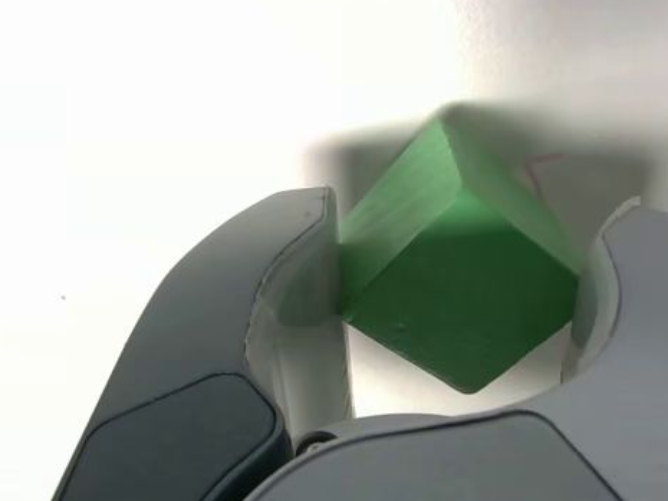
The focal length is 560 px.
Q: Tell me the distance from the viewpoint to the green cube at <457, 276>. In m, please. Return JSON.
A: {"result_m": 0.11}
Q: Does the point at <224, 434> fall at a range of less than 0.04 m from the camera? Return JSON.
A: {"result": false}
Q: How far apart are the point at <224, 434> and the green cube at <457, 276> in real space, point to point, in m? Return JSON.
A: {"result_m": 0.06}
